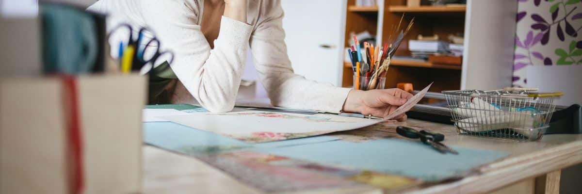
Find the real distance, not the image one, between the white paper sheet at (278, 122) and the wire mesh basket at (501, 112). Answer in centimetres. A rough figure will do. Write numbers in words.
forty-six centimetres
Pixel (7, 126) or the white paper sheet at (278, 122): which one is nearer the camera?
pixel (7, 126)
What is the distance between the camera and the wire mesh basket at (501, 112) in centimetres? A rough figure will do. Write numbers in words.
one hundred forty-nine centimetres
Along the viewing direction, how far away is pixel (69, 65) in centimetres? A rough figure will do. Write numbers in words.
ninety-six centimetres
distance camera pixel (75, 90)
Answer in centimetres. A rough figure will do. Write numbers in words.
ninety-six centimetres
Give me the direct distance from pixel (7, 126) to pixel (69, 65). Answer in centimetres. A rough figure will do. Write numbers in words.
eleven centimetres
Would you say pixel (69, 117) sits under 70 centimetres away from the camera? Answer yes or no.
no
